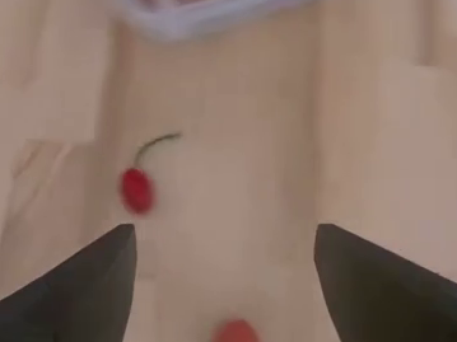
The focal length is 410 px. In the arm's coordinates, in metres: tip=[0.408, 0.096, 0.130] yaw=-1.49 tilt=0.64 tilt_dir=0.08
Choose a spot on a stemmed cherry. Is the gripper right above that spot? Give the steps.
Stemmed cherry: pixel (138, 187)
Spot straight below the gripper: (210, 264)
Offset right in the image ≈ -0.041 m
Offset up in the image ≈ 0.040 m
Image right, in the arm's axes = (cos(yaw), sin(yaw)) = (cos(-1.49), sin(-1.49)) = (0.081, -0.997)
Image up, in the arm's axes = (-sin(yaw), cos(yaw)) = (0.997, 0.081)
Move = offset right · image right + offset up · image up = -0.041 · (0.081, -0.997) + 0.040 · (0.997, 0.081) = (0.037, 0.044) m
New position = tip + move = (0.408, 0.096) + (0.037, 0.044) = (0.445, 0.140) m
Length of the move = √(0.037² + 0.044²) = 0.057 m
Lined up (within 0.02 m)? 0.057 ≥ 0.02, so no
